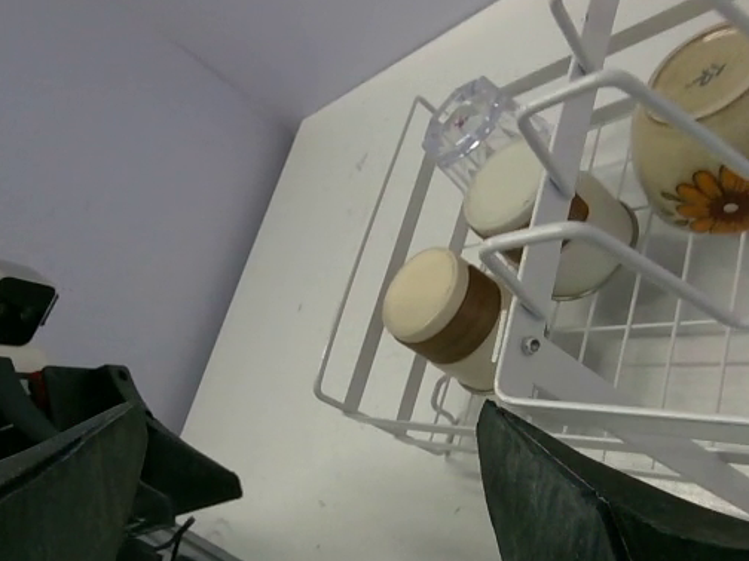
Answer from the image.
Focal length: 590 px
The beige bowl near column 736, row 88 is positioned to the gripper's right.
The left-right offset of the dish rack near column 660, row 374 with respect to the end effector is 20.9 cm to the right.
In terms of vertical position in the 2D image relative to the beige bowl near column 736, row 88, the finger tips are further down.
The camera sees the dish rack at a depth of 35.9 cm.
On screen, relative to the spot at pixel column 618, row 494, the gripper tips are higher.
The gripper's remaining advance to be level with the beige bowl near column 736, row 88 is 19.0 cm.
